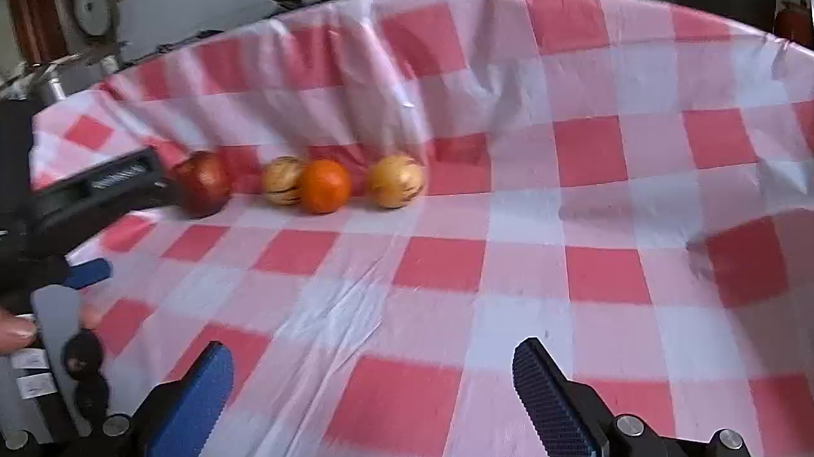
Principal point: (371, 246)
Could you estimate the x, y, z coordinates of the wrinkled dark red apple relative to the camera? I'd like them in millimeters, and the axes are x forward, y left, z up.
(343, 165, 59)

